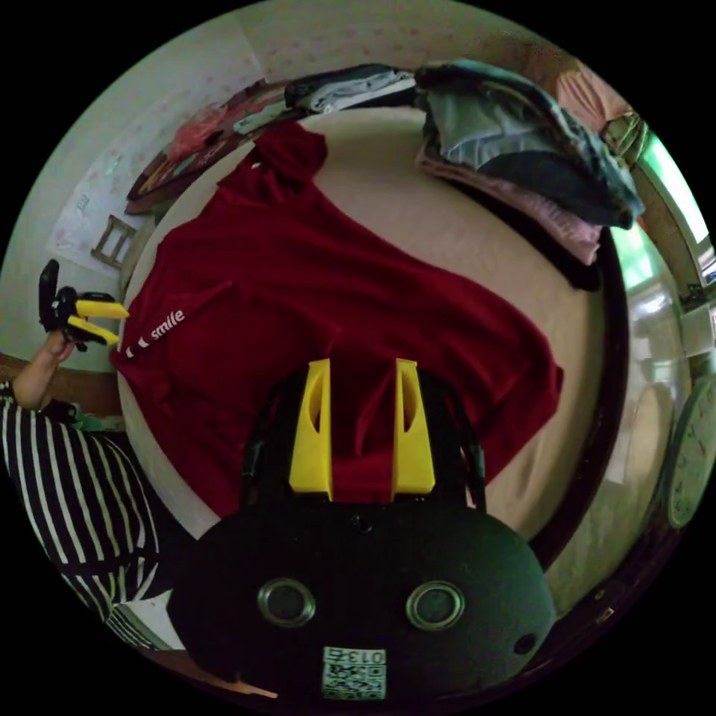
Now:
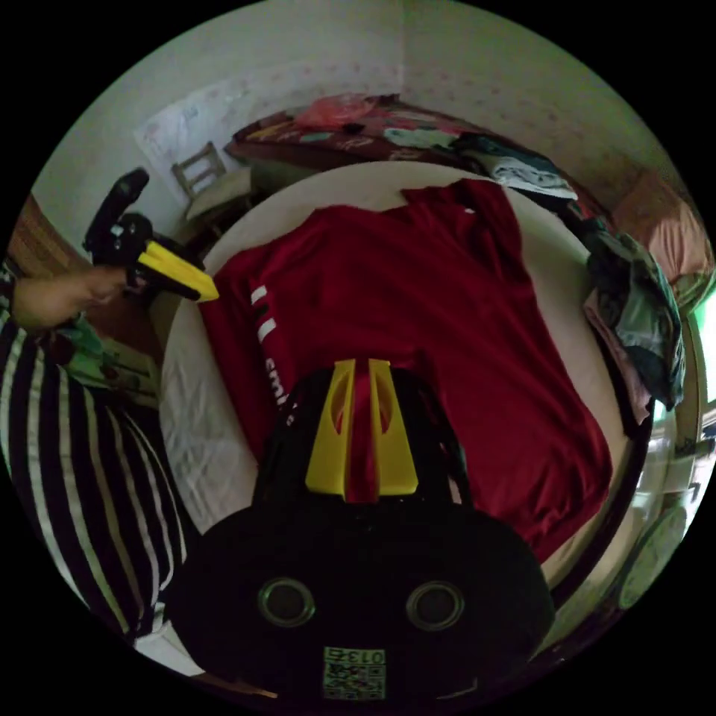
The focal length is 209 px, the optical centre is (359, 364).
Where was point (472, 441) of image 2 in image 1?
[265, 367]
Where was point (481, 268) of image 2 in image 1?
[264, 208]
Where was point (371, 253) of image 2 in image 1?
[187, 257]
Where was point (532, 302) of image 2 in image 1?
[319, 201]
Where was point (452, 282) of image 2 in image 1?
[236, 239]
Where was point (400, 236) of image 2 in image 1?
[204, 229]
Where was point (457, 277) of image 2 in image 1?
[241, 231]
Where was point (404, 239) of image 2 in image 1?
[207, 229]
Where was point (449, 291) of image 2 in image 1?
[233, 249]
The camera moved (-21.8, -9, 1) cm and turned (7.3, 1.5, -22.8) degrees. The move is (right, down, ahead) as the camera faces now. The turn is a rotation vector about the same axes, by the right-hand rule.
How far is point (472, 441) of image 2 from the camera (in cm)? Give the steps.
Match in image 1: (265, 367)
Lens distortion: too large to triangulate
Depth ≈ 19.0 cm
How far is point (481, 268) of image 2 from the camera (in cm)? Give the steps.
Match in image 1: (264, 208)
Lens distortion: too large to triangulate
Depth ≈ 24.3 cm
